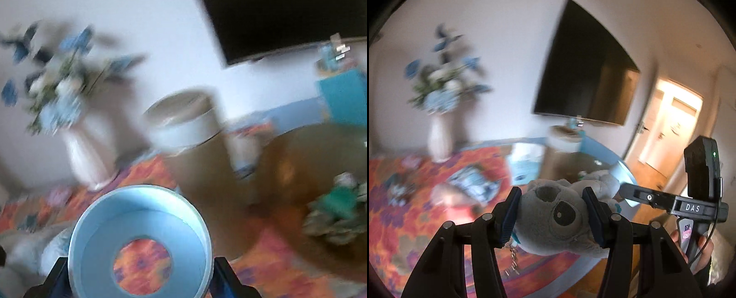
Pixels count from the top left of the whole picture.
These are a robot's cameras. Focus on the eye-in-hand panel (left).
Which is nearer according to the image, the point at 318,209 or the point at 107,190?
the point at 318,209

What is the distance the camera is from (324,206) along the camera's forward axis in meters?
0.28

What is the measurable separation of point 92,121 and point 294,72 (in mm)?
518

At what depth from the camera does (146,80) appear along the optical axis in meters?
0.57

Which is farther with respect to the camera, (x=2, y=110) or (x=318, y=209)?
(x=2, y=110)

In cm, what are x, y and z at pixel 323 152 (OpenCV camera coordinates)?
(21.6, -0.4, 35.0)

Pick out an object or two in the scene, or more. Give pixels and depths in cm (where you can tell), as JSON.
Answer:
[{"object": "plush toy", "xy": [35, 245]}, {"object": "light blue ring-shaped tub", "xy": [138, 262]}, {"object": "gold cylinder", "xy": [189, 147], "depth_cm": 21.8}, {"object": "teal cloth", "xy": [339, 200], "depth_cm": 27.2}]

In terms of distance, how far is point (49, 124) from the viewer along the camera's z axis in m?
0.46

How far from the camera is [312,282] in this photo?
235 mm

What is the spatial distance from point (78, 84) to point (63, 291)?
46.1cm

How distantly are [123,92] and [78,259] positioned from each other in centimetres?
52.5

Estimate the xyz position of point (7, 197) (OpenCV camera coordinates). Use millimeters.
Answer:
(-525, 131, 625)

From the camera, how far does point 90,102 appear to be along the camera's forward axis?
0.58 meters

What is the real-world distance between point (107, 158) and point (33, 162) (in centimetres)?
27.5

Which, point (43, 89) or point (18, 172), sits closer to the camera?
point (43, 89)

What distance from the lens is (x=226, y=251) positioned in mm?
285

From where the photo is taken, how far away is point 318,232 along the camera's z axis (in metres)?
0.28

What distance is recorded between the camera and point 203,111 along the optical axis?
21.0 centimetres
